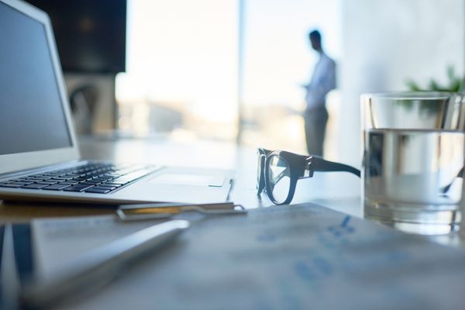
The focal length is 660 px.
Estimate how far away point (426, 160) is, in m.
0.446
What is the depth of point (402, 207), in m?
0.449
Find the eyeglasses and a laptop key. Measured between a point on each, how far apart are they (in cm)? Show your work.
Eyeglasses: pixel (290, 172), depth ≈ 52.3 cm
Laptop key: pixel (78, 187), depth ≈ 50.5 cm
Difference in the image plane ≈ 16.3 cm
Depth difference = 52.3 − 50.5 = 1.8 cm
Distance = √(difference in the image plane² + depth difference²) = √(16.3² + 1.8²) = 16.4 cm
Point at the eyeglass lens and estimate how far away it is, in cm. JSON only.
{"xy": [279, 178], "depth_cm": 52.9}
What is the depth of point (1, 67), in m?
0.595
